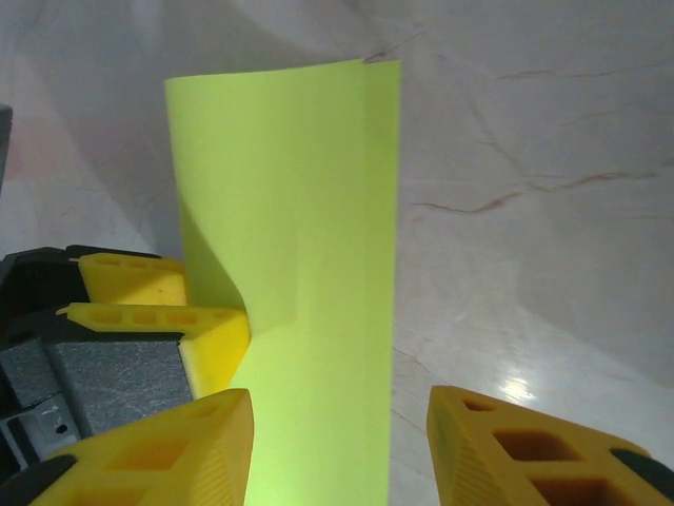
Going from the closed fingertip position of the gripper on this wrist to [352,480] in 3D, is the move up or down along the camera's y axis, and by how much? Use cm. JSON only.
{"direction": "down", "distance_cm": 5.6}

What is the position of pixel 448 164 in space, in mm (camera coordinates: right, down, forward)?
(32, -25, 114)

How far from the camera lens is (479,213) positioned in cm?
11.2

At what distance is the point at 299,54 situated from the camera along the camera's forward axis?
0.451 feet

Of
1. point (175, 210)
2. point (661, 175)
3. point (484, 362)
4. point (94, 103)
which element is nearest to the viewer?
point (661, 175)

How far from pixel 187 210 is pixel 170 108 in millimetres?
45

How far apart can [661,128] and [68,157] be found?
309 millimetres

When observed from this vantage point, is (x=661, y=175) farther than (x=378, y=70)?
No

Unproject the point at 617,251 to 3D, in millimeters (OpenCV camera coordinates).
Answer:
(65, -1, 94)

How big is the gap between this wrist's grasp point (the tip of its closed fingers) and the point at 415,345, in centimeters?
4.9

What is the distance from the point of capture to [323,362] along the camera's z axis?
0.16 meters

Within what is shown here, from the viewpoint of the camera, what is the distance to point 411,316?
0.435 feet

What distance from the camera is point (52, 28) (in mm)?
248

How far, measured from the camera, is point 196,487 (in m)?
0.06

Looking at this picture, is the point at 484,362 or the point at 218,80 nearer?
the point at 484,362

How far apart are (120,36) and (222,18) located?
8.1 cm

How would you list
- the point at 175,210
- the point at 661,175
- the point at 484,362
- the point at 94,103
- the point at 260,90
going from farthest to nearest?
the point at 94,103, the point at 175,210, the point at 260,90, the point at 484,362, the point at 661,175

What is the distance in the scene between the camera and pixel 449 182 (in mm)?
115

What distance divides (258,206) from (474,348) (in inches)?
3.60

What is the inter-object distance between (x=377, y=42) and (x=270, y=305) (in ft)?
0.33

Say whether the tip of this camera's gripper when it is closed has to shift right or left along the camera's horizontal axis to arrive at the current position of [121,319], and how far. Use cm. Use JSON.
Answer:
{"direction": "left", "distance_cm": 7.0}

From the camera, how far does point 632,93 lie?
8.6 cm

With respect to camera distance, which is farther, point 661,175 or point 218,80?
point 218,80

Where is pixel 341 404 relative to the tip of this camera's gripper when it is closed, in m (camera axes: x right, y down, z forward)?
(0.002, 0.023, 0.067)

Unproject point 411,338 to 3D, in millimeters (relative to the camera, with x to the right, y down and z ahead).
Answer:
(26, 27, 134)

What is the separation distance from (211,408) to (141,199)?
17.4 cm

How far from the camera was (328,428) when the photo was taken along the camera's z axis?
16.7 centimetres
